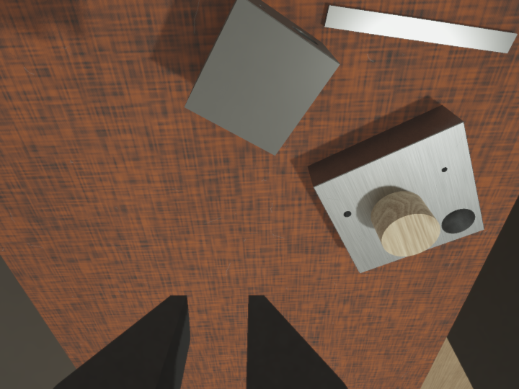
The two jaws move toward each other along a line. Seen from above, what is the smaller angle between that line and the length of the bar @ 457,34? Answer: 7°
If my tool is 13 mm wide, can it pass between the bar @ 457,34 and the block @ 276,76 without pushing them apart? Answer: Nope
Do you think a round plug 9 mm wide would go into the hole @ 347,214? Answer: Nope
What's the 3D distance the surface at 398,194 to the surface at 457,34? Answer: 116 mm
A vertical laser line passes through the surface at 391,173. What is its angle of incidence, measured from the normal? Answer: 0°
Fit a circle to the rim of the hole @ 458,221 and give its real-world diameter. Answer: 28 mm
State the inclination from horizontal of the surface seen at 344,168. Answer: 89°
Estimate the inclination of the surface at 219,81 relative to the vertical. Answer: 90°
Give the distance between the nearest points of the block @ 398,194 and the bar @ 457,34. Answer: 42 mm
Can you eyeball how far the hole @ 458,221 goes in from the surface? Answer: 23 mm
